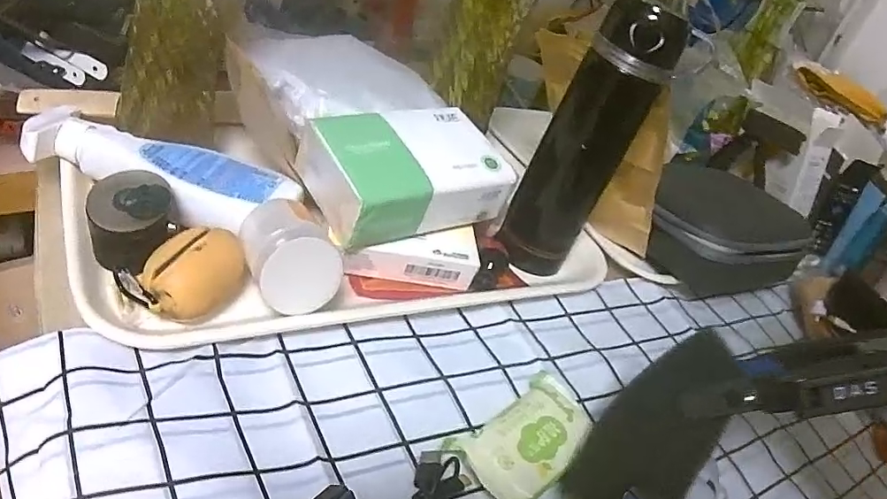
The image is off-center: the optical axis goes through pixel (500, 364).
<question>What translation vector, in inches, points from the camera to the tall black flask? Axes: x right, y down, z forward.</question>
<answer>(4.1, -8.4, 16.3)</answer>
